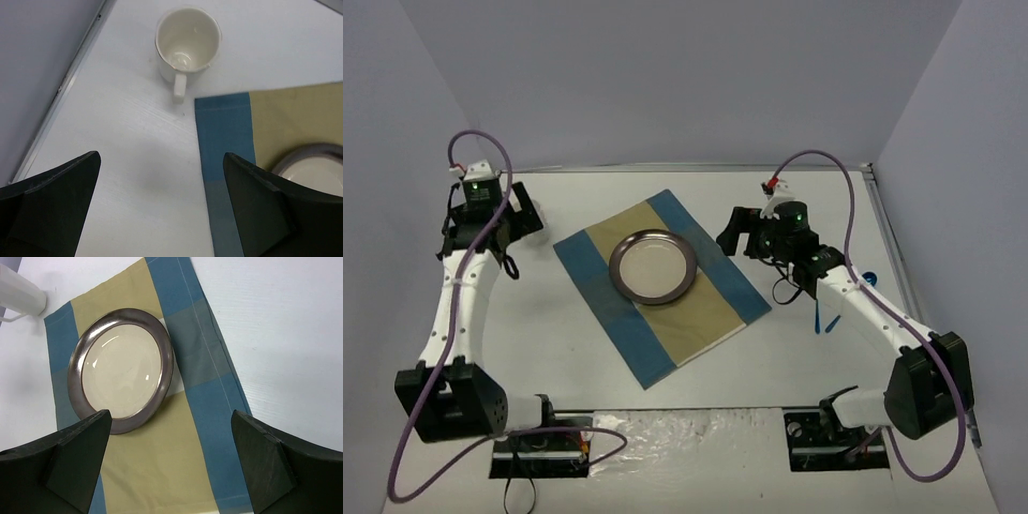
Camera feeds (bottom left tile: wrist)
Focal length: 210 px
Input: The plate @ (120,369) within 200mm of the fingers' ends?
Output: no
